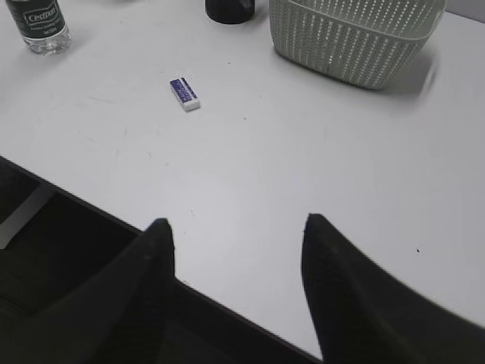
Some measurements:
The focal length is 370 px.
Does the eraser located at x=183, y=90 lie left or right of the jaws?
Left.
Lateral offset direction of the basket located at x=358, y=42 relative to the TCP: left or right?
Right.
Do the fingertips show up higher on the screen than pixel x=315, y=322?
Yes.
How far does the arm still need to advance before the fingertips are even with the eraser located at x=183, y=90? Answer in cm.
~36.2 cm.
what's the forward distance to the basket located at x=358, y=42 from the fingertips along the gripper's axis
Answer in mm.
~356 mm.
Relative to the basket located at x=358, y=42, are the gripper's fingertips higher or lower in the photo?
Lower.
